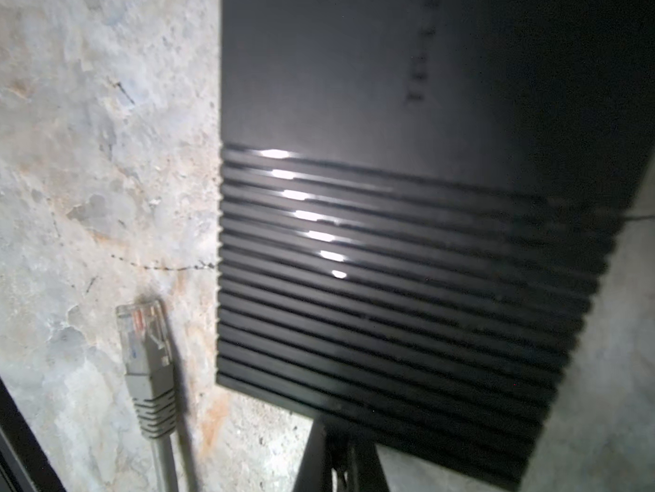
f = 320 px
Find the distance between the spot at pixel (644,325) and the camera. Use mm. 69
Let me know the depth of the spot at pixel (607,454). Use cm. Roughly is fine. 8
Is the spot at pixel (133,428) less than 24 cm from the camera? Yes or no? Yes
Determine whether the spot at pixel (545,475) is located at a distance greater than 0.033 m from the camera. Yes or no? Yes
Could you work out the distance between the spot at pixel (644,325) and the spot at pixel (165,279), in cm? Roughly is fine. 13
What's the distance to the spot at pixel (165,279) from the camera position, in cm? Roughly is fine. 11
